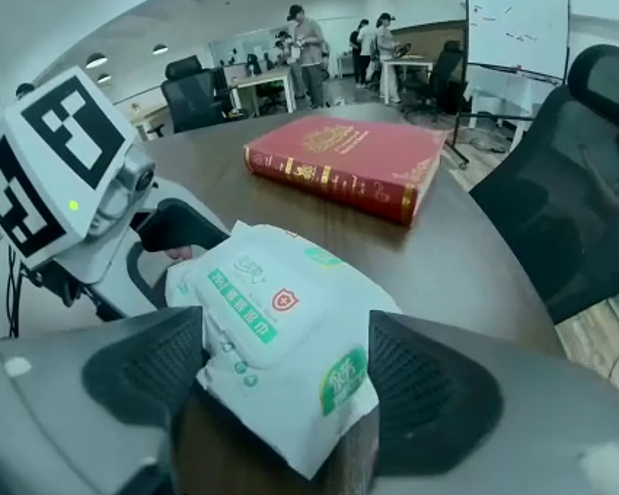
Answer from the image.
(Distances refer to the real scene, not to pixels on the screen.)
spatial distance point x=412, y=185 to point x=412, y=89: 3.8 m
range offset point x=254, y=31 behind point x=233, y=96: 0.7 m
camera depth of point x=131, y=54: 2.6 m
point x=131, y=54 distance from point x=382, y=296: 5.9 m
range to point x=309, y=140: 0.3 m
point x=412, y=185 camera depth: 0.2 m
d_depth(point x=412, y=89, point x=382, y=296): 2.6 m
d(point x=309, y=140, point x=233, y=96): 2.8 m
